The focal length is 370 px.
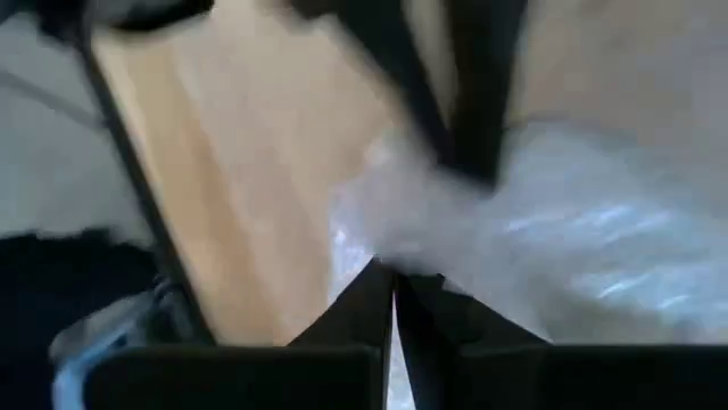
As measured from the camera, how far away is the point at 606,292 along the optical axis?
0.201 m

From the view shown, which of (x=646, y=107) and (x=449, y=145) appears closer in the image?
(x=449, y=145)

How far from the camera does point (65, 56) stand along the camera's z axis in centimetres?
29.2

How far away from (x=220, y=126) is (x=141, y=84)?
0.249 ft

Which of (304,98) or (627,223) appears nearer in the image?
(627,223)

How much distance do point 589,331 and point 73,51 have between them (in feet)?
1.350

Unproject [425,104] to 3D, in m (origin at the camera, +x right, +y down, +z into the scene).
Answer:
(0.016, -0.025, 0.091)

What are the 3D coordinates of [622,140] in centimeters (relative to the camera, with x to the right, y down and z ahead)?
(14.3, -3.6, 20.2)

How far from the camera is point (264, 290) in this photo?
0.243m

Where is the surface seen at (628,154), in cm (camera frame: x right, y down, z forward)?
(14.6, -2.8, 20.1)

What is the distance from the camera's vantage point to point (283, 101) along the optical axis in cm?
24.7

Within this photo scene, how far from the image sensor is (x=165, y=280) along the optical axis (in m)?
0.260

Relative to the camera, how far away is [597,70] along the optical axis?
0.207 metres

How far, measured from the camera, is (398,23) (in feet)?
0.273

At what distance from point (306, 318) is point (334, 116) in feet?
0.429

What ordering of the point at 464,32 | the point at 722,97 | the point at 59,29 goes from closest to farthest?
the point at 464,32, the point at 722,97, the point at 59,29

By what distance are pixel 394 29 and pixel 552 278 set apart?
175 mm

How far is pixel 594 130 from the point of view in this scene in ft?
0.672

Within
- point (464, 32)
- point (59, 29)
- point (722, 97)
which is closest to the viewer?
point (464, 32)

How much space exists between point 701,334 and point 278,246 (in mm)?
241

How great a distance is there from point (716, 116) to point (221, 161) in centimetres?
29.1

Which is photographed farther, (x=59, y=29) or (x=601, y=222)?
(x=59, y=29)

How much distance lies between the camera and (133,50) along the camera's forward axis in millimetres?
276
